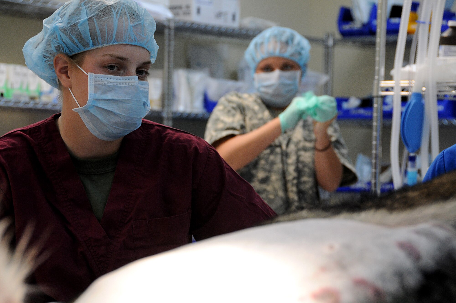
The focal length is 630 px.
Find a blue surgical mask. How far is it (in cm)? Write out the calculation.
Location: (114, 105)
Endpoints: (81, 118), (147, 91)
Apparent size = sqrt((147 - 81)**2 + (118 - 91)**2) = 71 px
Actual size ~ 15.7 cm
Depth = focal length * actual size / apparent size = 630 * 15.7 / 71 = 139.3 cm
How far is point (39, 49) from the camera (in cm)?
140.4
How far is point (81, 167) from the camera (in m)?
1.350
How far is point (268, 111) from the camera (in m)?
1.916
